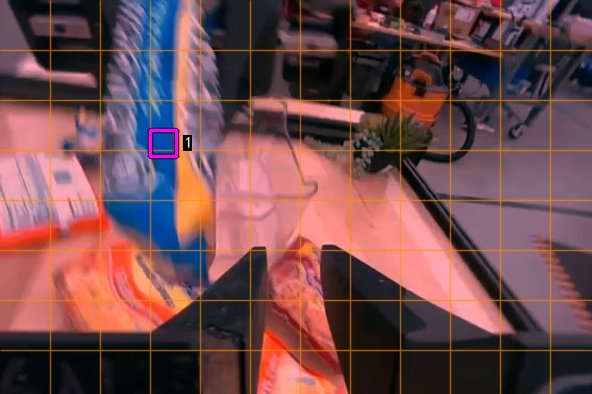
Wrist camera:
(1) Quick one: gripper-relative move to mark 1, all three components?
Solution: left by 1.4 inches, then up by 1.4 inches, then back by 0.1 inches
